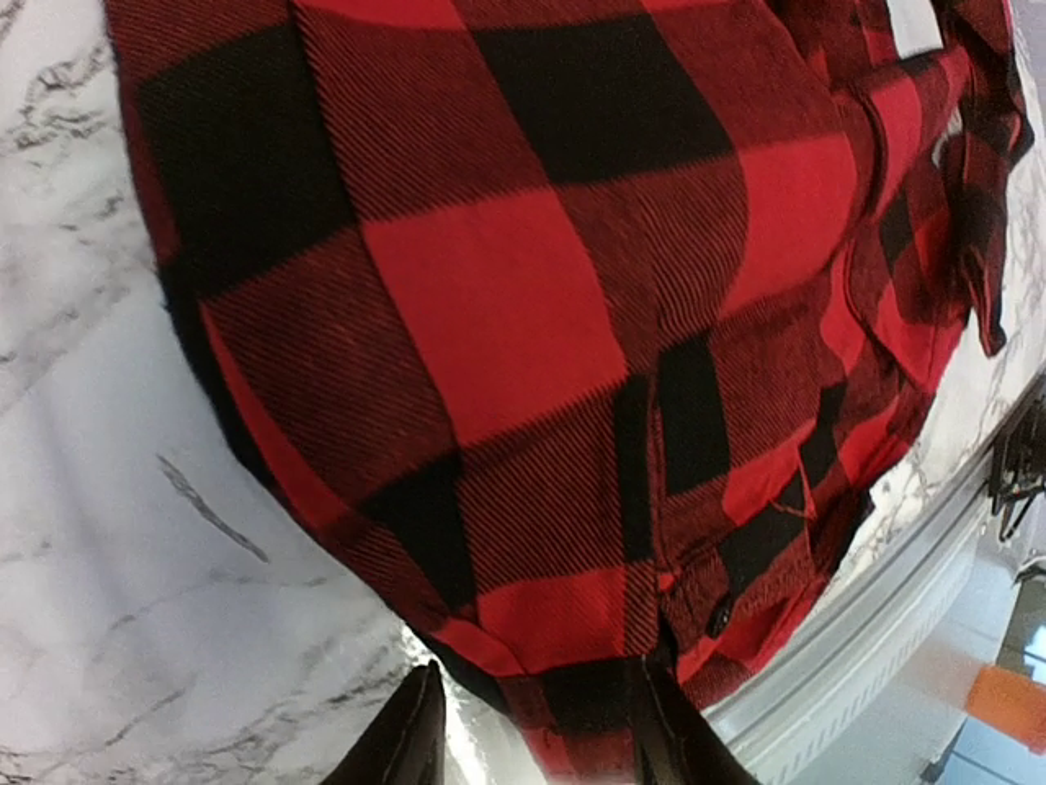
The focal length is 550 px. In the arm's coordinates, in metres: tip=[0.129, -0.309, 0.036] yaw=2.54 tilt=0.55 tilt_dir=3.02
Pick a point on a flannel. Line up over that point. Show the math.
Flannel: at (572, 303)
Where the gripper would land: (533, 684)
Gap right in the image ≈ 0.008 m
Gap up in the image ≈ 0.069 m
Image right, in the arm's axes = (cos(yaw), sin(yaw)) = (cos(2.54), sin(2.54)) = (-0.824, 0.566)
Image up, in the arm's axes = (-sin(yaw), cos(yaw)) = (-0.566, -0.824)
Move = gap right · image right + gap up · image up = 0.008 · (-0.824, 0.566) + 0.069 · (-0.566, -0.824) = (-0.046, -0.052) m
New position = tip + move = (0.129, -0.309) + (-0.046, -0.052) = (0.083, -0.361) m
Length of the move = √((-0.046)² + (-0.052)²) = 0.069 m
Lined up before the move (within 0.02 m)? 0.069 ≥ 0.02, so no
